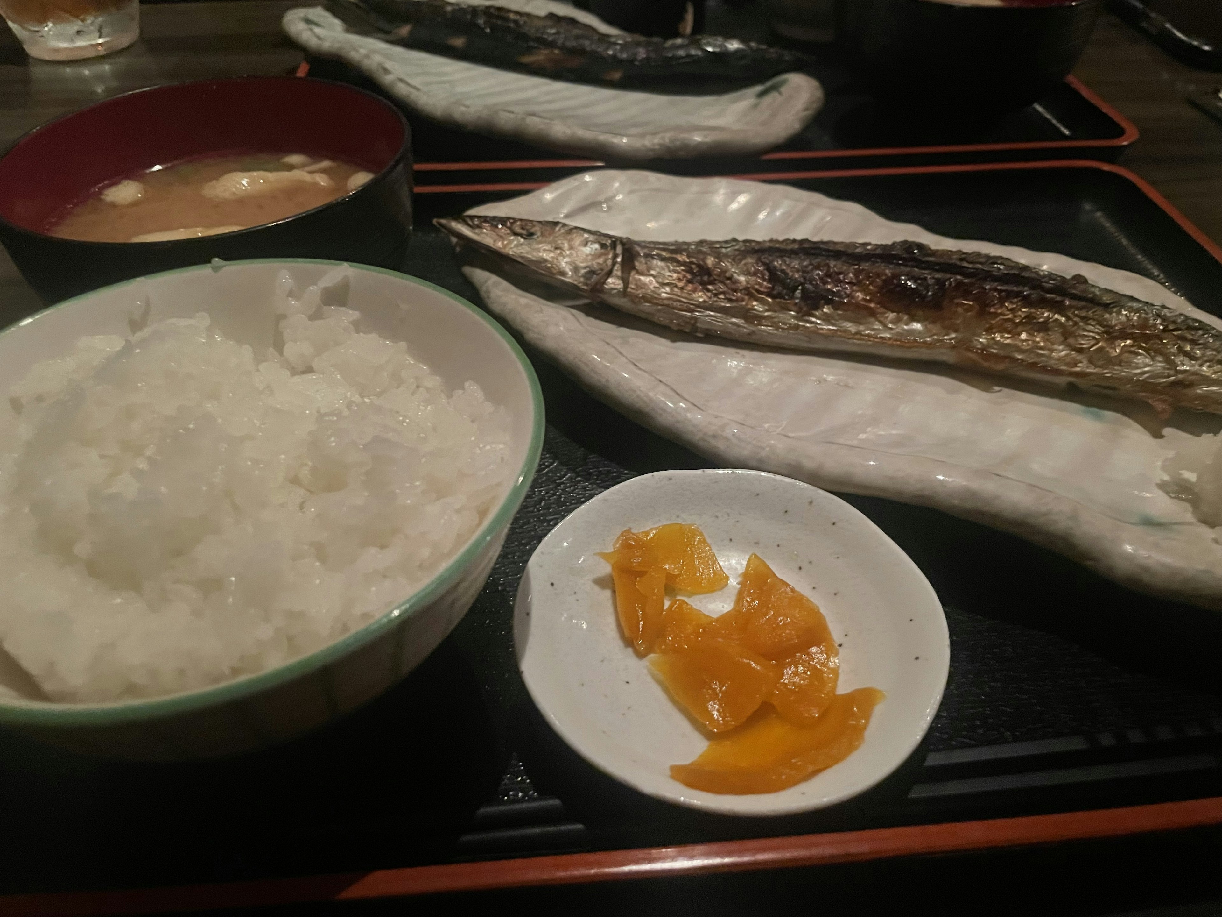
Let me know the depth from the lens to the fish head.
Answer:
25.7 centimeters
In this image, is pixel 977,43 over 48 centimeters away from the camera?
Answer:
No
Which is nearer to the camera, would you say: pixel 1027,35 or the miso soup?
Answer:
The miso soup
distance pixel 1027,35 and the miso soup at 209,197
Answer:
27.7 centimeters
